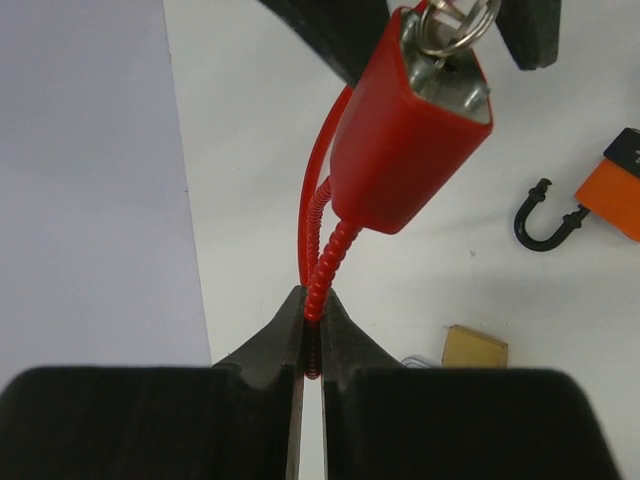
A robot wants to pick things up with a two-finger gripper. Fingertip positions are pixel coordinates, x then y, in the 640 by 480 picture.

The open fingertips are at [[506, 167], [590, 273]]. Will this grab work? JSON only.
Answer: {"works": true}

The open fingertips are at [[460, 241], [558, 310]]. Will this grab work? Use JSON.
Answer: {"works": false, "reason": "misses"}

